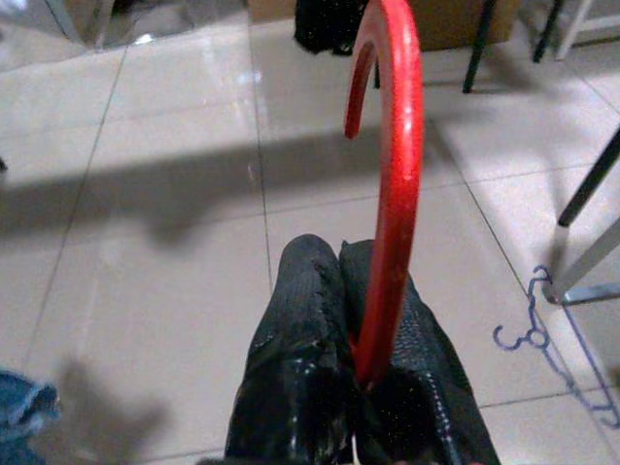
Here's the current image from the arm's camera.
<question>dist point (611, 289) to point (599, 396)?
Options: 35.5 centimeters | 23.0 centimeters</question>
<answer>23.0 centimeters</answer>
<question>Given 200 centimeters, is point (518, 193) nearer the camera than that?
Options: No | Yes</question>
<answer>Yes</answer>
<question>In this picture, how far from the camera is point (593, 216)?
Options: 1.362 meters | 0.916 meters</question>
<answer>0.916 meters</answer>
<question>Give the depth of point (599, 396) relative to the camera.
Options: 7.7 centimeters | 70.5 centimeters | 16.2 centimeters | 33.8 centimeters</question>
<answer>70.5 centimeters</answer>
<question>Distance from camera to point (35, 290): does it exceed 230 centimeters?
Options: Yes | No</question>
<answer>No</answer>
